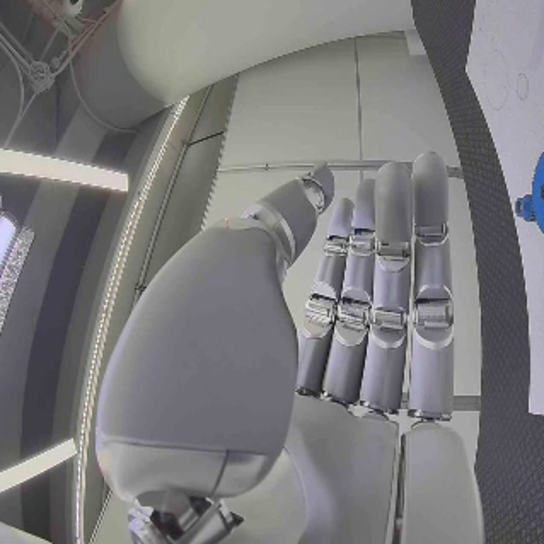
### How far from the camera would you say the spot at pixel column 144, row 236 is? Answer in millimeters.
Depth: 1620 mm.

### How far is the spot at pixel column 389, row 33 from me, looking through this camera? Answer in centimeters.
The camera is 120.4 cm from the spot at pixel column 389, row 33.

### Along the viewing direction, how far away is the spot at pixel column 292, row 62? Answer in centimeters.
I'd say 144.1 cm.

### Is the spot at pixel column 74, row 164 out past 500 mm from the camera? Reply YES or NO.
YES

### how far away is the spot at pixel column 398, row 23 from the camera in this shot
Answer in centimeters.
Its depth is about 96.2 cm.

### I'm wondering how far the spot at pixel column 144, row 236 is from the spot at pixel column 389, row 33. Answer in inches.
roughly 87.2 in

